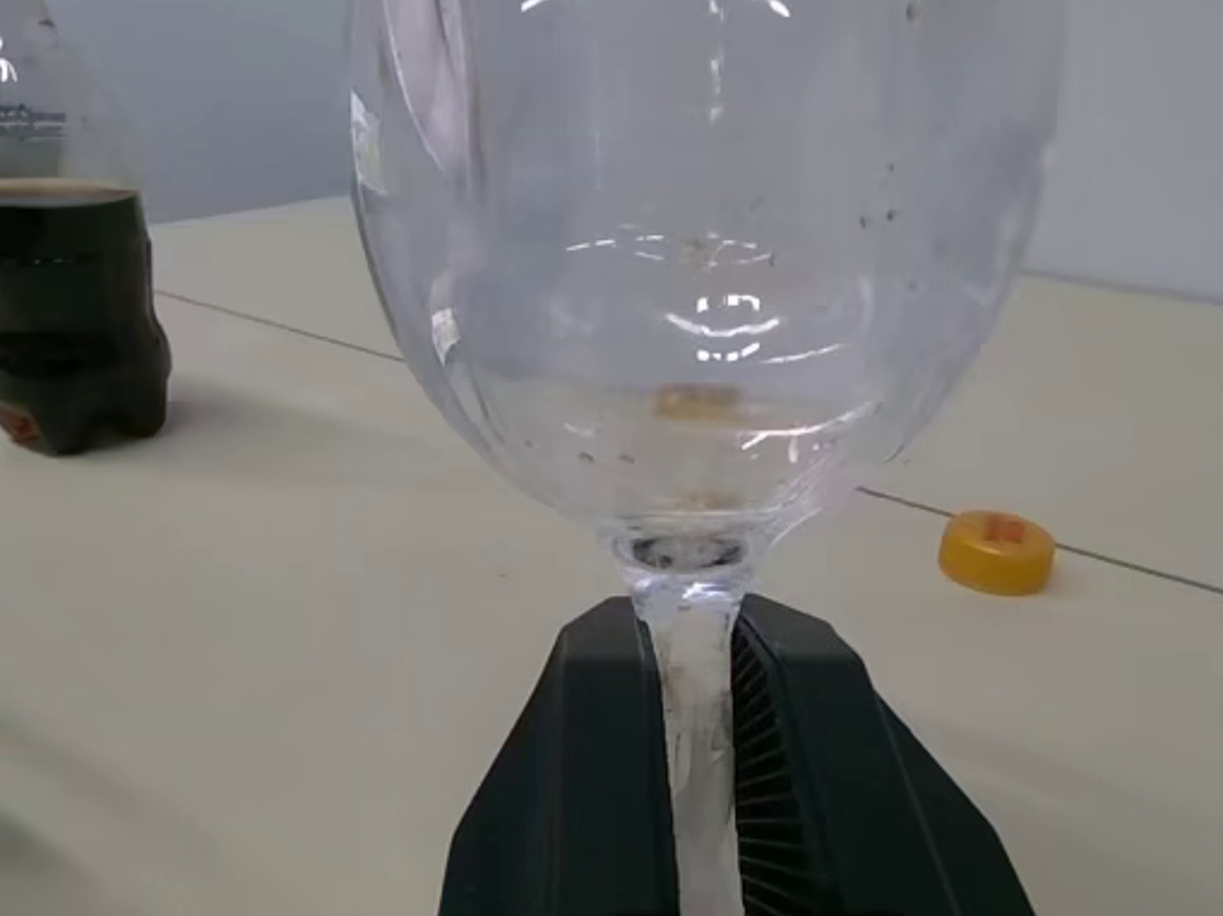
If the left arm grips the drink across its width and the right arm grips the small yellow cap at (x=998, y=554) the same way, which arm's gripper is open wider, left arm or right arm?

Left arm

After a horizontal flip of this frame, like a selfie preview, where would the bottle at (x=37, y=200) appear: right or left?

Right

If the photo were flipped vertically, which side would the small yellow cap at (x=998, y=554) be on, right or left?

Right

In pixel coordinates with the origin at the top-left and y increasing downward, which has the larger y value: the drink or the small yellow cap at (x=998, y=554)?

The small yellow cap

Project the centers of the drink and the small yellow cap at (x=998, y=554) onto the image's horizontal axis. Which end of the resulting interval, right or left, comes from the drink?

Left

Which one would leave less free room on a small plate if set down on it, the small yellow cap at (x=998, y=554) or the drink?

The drink

